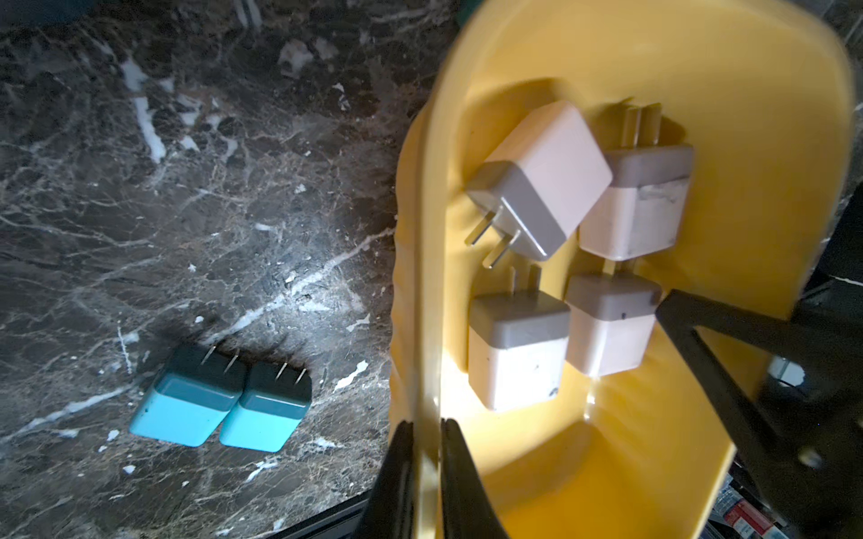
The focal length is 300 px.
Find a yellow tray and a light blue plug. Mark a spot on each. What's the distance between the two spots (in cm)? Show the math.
Yellow tray: at (607, 461), depth ≈ 18.6 cm
Light blue plug: at (271, 408), depth ≈ 18.4 cm
Offset across the image ≈ 20.8 cm
Depth offset = 18.6 - 18.4 = 0.2 cm
Total distance = √(offset across the image² + depth offset²) = √(20.8² + 0.2²) = 20.8 cm
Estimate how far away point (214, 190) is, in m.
0.154
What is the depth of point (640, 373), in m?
0.169
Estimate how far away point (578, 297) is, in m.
0.143
